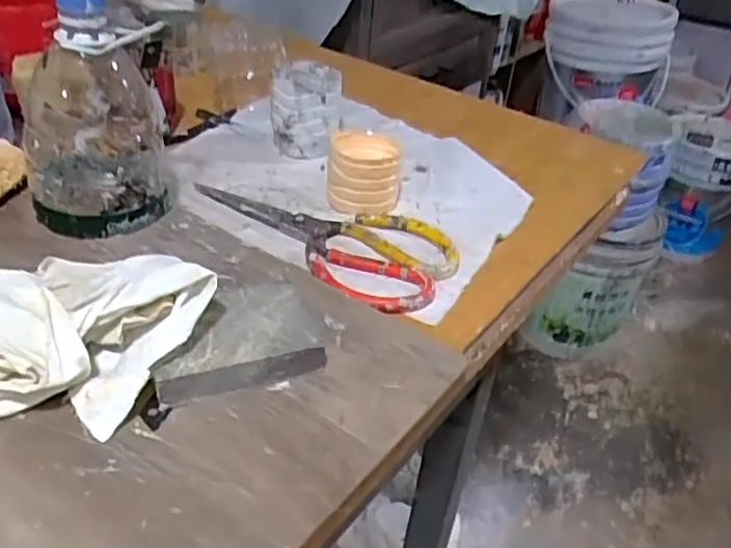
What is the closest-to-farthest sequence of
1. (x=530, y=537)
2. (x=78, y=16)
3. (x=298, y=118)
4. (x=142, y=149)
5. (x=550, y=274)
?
(x=78, y=16), (x=142, y=149), (x=550, y=274), (x=298, y=118), (x=530, y=537)

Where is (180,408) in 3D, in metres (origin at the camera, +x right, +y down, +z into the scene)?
(-0.105, 0.076, 0.383)

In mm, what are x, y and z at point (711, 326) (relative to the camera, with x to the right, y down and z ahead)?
(959, 145, 1883)

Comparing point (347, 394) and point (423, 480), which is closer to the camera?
point (347, 394)

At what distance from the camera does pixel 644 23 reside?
1.51 m

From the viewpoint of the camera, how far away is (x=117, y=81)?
48.9 cm

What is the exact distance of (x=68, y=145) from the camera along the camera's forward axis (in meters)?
0.47

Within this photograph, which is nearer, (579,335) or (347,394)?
(347,394)

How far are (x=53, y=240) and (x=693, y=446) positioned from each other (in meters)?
1.45

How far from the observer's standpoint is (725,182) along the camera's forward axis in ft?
6.03

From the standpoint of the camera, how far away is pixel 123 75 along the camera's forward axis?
49.0cm

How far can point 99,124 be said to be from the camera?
465 mm

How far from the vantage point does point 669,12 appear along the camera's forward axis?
1.51m

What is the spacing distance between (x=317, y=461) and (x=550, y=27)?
1415 millimetres

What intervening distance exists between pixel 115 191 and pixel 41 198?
56 mm

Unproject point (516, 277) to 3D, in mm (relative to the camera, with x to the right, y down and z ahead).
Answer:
(121, 3, 544)

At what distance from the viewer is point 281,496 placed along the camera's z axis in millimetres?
345

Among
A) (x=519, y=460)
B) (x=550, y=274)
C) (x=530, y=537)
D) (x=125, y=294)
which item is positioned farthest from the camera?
(x=519, y=460)

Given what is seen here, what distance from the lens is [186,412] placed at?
1.258 feet

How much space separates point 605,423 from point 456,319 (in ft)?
3.94

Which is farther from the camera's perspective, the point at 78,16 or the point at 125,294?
the point at 78,16

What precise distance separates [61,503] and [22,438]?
5.1cm

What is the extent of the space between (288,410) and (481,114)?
47.6 cm
